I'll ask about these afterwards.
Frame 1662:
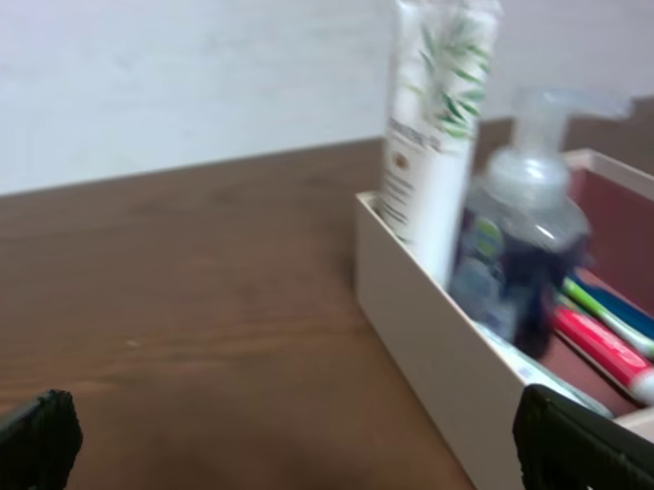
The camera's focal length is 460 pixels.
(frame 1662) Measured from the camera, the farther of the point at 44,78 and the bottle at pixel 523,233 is the point at 44,78.
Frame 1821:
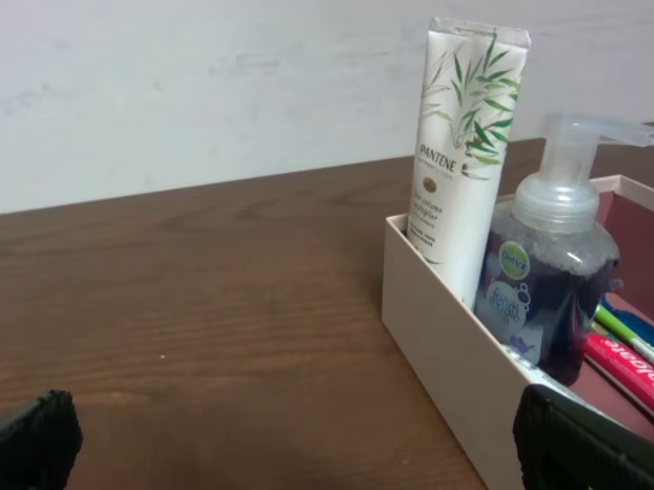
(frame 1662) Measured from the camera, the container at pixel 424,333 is 10.1 inches away.
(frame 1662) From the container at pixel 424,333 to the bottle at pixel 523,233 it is 3.1 inches.
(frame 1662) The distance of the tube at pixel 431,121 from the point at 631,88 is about 26.0 inches.
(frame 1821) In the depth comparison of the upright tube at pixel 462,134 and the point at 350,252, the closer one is the upright tube at pixel 462,134.
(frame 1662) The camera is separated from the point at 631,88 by 29.1 inches.
